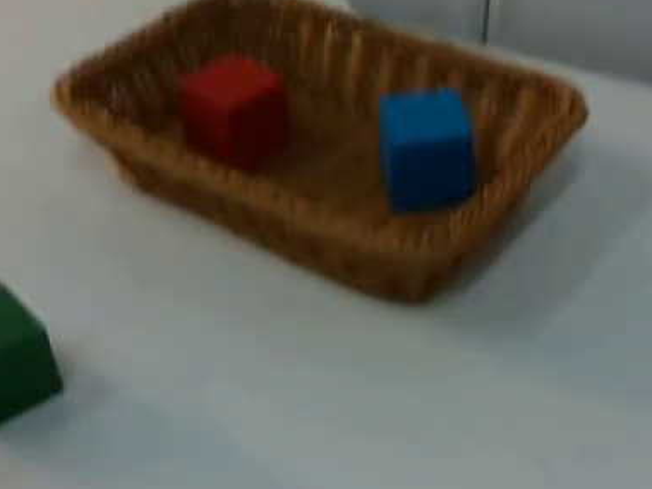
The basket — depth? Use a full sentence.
The camera is separated from the basket by 702 millimetres.
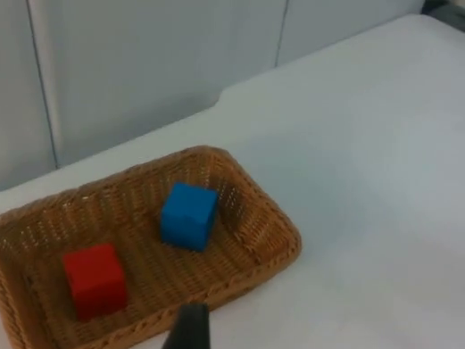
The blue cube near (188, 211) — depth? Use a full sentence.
The camera is separated from the blue cube near (188, 211) by 576 millimetres.
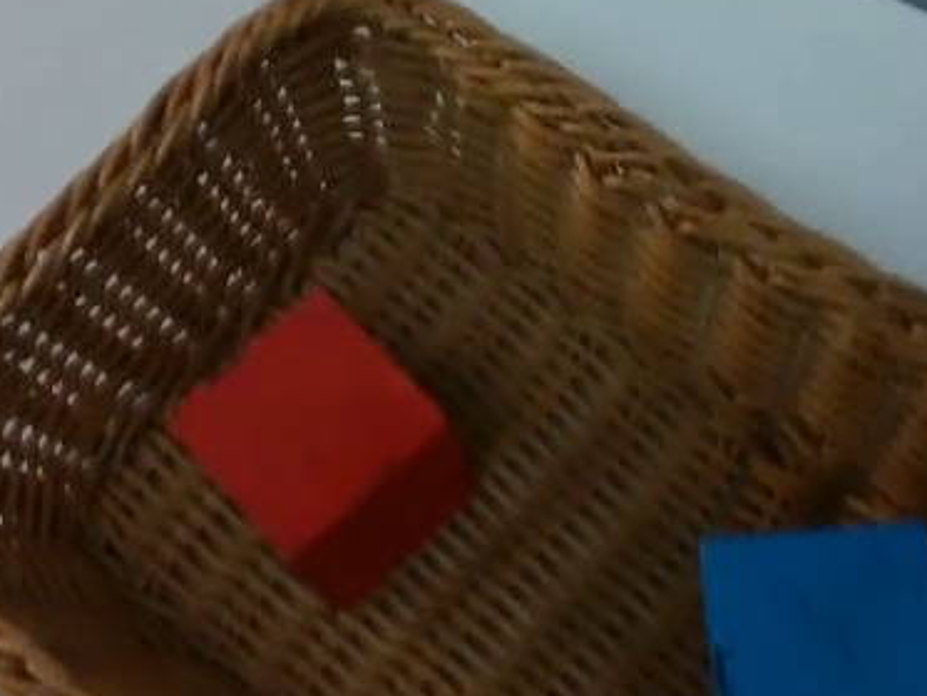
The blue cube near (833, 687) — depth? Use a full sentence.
The camera is separated from the blue cube near (833, 687) by 311 millimetres.
